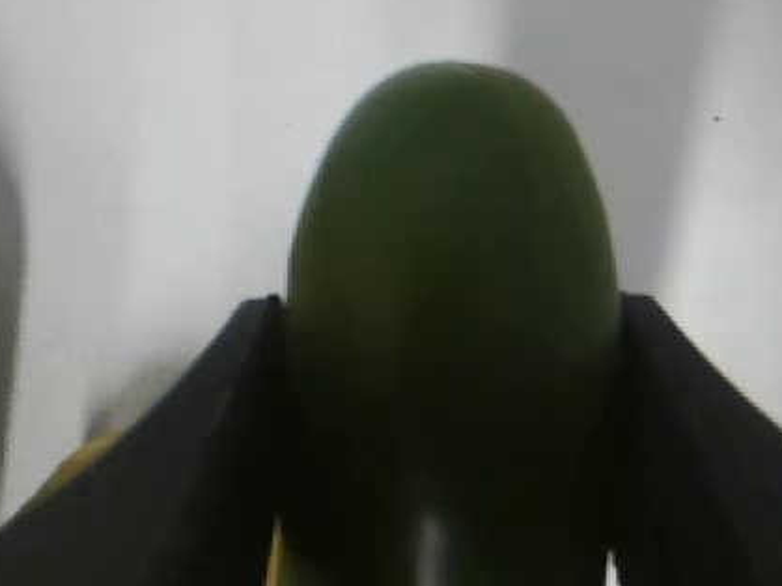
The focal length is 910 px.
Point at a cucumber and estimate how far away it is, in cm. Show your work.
Location: (452, 320)
Opposite edges: (284, 352), (615, 361)
Apparent size = √((615 − 284)² + (361 − 352)²) = 331 px
True size ≈ 3.7 cm
Distance from the camera = focal length × true size ÷ apparent size = 910 × 3.7 ÷ 331 = 10.2 cm
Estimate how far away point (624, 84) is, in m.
0.202
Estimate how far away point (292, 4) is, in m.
0.216
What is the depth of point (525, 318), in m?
0.097
